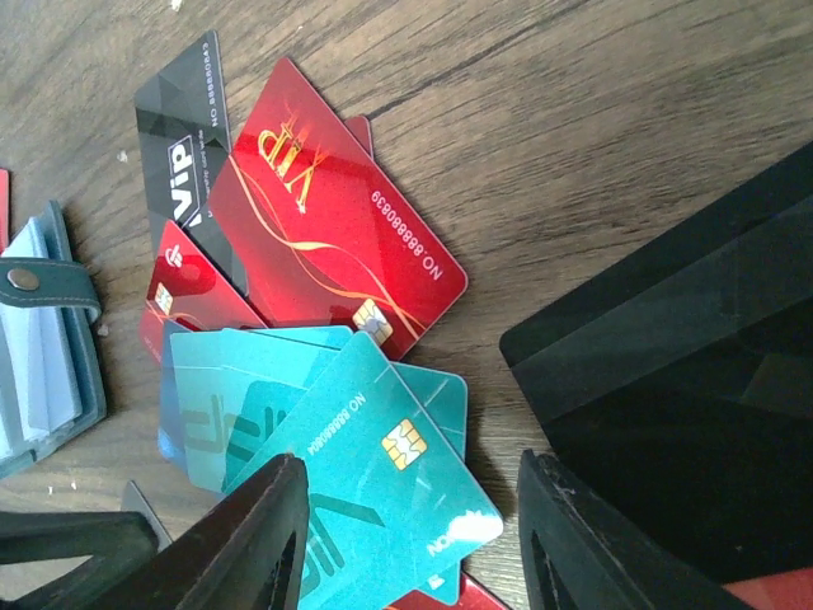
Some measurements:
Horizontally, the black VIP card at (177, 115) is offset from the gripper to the left.
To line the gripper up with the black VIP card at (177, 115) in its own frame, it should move 81 millimetres to the left and 59 millimetres up.
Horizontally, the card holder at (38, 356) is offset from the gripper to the left.
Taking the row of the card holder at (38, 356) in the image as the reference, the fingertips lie below it.
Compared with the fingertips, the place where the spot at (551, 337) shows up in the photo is higher.
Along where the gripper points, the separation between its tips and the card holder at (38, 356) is 121 millimetres.
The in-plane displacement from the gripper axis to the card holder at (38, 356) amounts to 172 millimetres to the left and 46 millimetres down.
